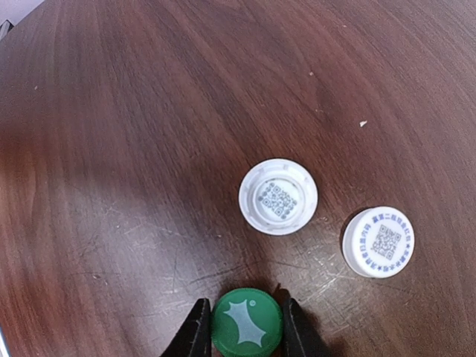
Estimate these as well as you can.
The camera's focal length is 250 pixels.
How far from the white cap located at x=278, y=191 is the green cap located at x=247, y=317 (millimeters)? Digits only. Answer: 51
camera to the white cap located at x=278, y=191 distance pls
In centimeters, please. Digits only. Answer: 10.2
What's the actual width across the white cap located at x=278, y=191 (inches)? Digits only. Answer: 1.2
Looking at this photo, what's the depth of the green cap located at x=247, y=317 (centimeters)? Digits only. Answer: 8.2
